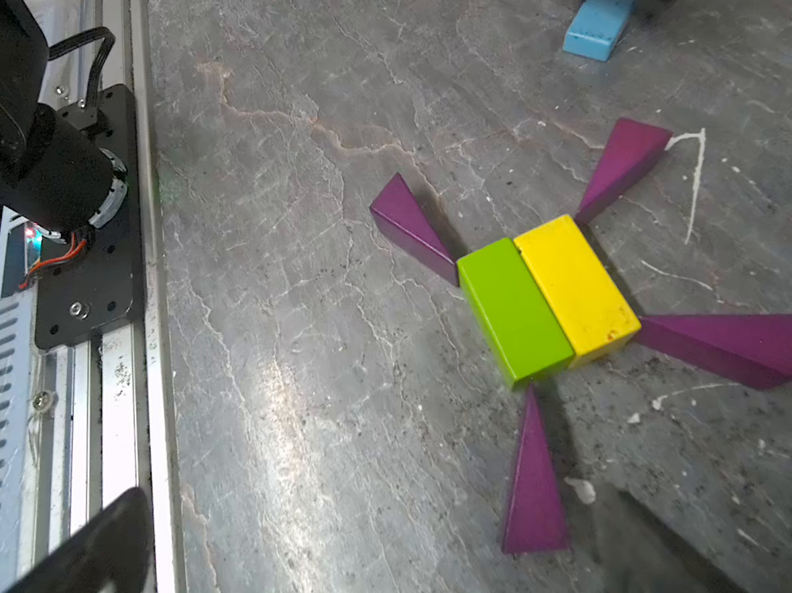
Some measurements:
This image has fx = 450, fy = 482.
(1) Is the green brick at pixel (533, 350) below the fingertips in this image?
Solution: no
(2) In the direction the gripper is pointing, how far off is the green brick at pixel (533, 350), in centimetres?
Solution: 9.8
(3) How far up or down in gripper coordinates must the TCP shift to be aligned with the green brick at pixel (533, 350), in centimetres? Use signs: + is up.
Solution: -3.7
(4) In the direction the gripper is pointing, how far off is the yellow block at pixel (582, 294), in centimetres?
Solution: 11.3
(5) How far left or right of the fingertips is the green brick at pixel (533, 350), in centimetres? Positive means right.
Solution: 6.5
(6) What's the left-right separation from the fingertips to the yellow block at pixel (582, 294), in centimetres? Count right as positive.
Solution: 8.9
